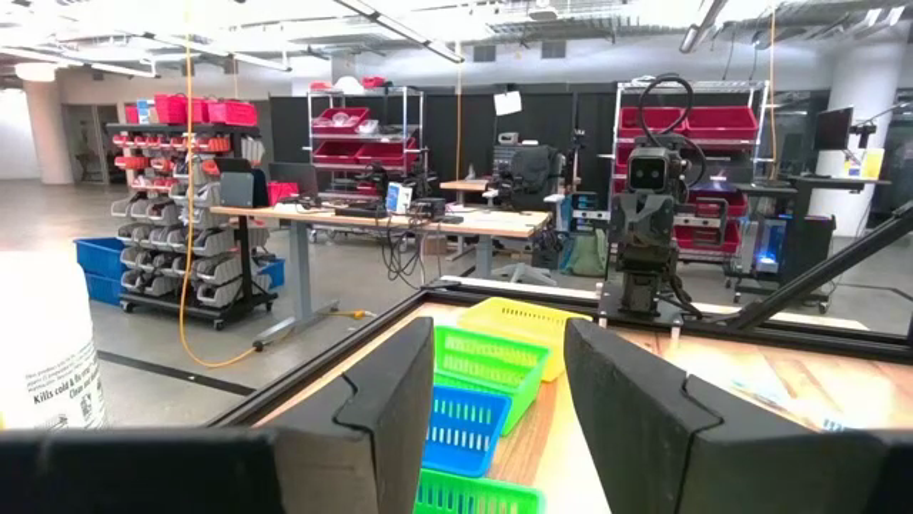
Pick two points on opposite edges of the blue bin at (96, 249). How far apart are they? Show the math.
Physical size ≈ 25.6 cm
Edges: (98, 239), (101, 276)
Size in the image = √((101 − 98)² + (276 − 239)²) = 37 px
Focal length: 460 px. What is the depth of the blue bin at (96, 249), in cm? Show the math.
Distance = focal length × physical size / size in the image = 460 × 25.6 / 37 = 318.3 cm
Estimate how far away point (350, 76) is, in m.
4.988
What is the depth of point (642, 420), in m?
0.069
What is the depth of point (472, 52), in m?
4.921
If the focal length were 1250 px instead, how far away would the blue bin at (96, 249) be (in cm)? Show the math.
Distance = focal length × physical size / size in the image = 1250 × 25.6 / 37 = 864.9 cm
